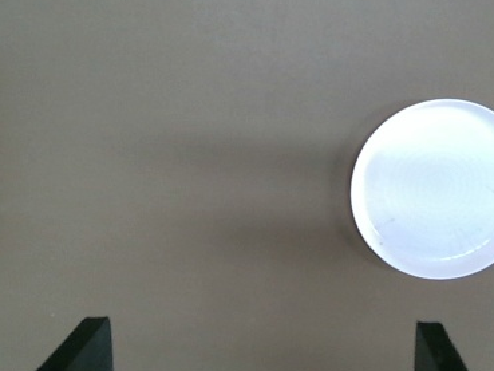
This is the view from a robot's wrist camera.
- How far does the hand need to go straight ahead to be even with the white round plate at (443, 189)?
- 0.362 m
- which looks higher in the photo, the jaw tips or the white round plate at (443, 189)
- the white round plate at (443, 189)
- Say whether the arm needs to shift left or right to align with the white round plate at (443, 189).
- right
